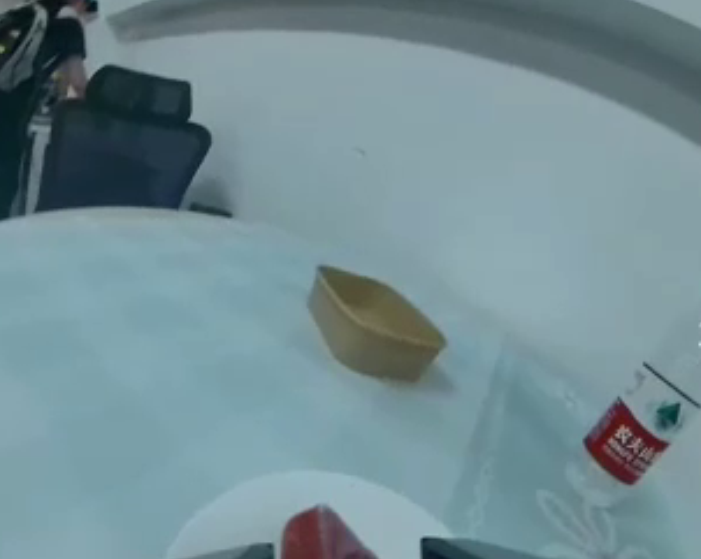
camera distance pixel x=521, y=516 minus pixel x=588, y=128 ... -52 centimeters
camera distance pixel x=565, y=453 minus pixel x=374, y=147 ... -70 centimeters
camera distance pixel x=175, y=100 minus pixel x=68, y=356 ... 92 centimeters
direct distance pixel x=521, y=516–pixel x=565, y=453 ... 17 centimeters
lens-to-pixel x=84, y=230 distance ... 39 centimeters
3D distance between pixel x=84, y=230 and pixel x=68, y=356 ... 28 centimeters
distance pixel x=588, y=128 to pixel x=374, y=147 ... 55 centimeters
